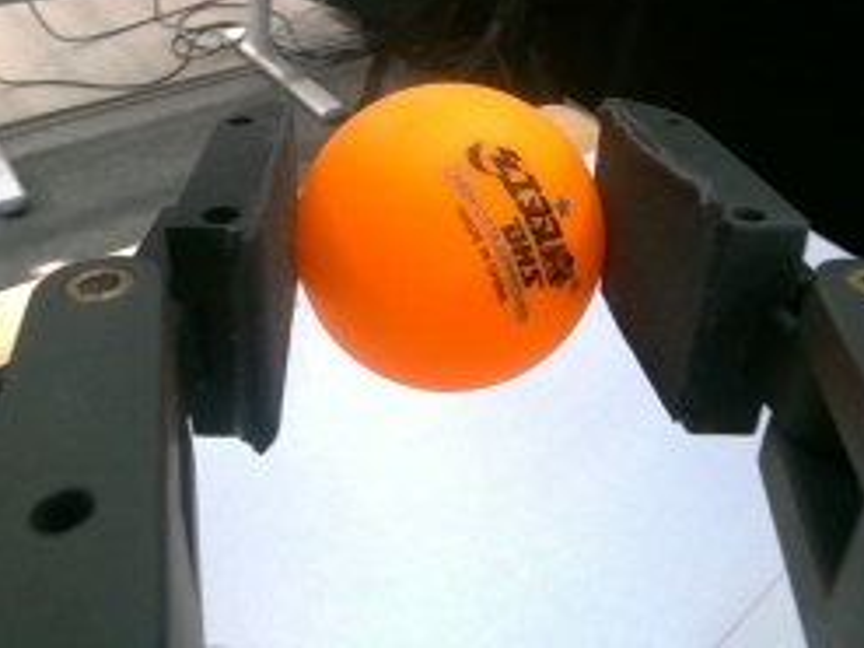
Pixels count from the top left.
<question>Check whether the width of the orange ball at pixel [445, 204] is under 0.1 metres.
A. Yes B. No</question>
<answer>A.</answer>
